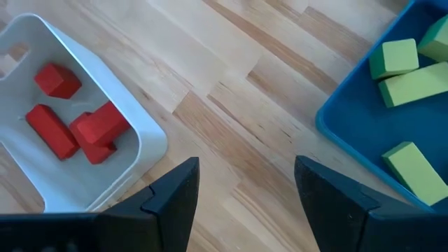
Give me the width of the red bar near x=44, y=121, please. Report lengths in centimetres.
3.1 cm
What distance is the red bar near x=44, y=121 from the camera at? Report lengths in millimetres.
286 mm
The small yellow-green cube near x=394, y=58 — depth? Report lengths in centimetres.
21.7 cm
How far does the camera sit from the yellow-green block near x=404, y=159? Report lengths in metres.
0.229 m
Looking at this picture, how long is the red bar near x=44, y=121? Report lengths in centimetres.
7.9 cm
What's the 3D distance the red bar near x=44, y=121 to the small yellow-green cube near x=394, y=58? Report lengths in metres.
0.407 m
